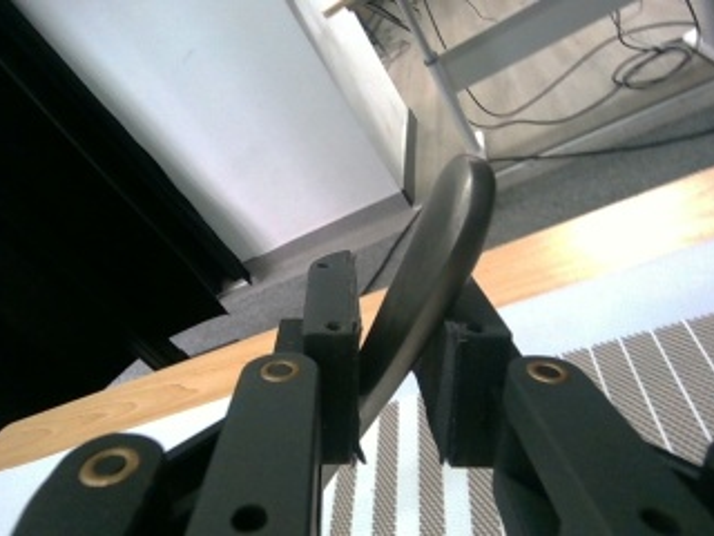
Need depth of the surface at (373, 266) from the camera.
Approx. 1.64 metres.
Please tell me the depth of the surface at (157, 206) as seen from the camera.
Approx. 1.77 metres.
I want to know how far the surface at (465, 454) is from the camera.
Approx. 0.08 metres.
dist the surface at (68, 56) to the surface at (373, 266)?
Approx. 1.25 metres.
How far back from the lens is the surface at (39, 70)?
Approx. 1.51 metres.
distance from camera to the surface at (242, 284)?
Approx. 2.07 metres.
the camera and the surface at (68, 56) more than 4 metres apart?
No.
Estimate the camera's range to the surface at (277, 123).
Approx. 1.66 metres.
